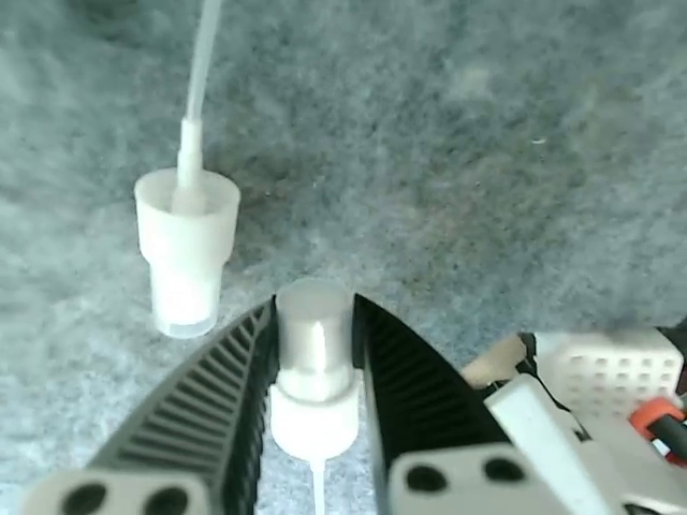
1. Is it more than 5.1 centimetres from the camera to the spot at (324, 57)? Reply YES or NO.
YES
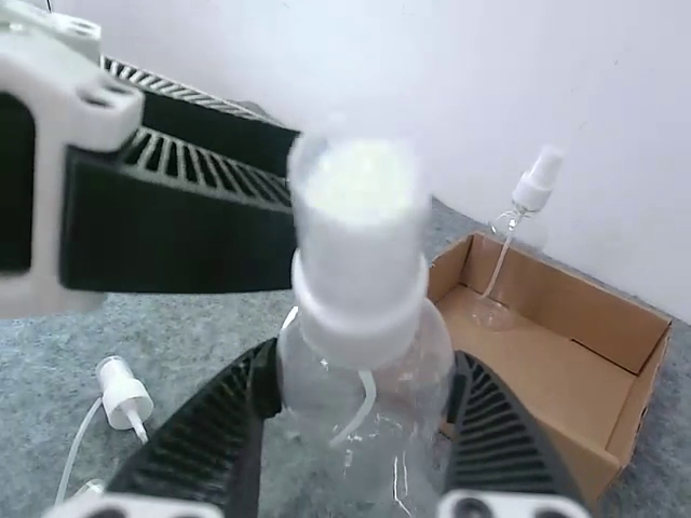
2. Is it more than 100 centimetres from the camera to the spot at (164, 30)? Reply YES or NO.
NO
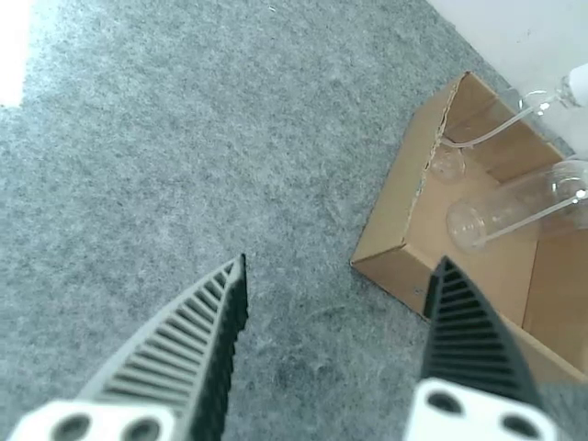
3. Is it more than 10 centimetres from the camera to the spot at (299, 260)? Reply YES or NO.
YES
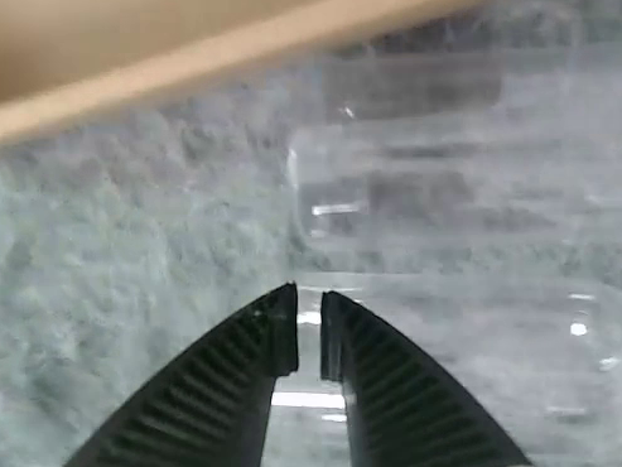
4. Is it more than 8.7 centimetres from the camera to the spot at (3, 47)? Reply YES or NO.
YES
